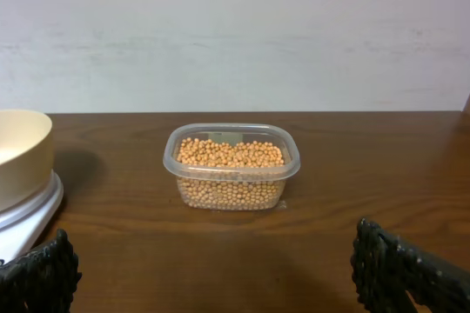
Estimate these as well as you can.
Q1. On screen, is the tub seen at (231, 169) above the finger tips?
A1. yes

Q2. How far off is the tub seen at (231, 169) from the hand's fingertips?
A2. 8.3 inches

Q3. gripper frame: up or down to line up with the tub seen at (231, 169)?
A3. down

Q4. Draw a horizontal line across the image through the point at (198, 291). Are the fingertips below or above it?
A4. above

